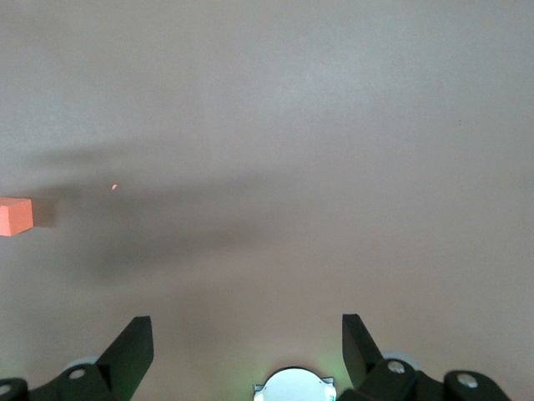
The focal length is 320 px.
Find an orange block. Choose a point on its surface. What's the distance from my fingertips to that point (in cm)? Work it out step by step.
Where the fingertips would meet: at (247, 319), depth ~ 16.4 cm
Orange block: at (15, 209), depth ~ 60.9 cm
Forward = object depth - fingertip depth = 60.9 - 16.4 = 44.5 cm
Right of the fingertips ~ -47.3 cm
Down from the fingertips ~ -4.6 cm
Straight-line distance = sqrt(forward**2 + right**2 + down**2) = sqrt(44.5**2 + (-47.3)**2 + (-4.6)**2) = 65.1 cm
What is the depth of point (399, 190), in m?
0.631
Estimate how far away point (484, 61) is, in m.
0.571
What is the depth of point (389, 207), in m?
0.640
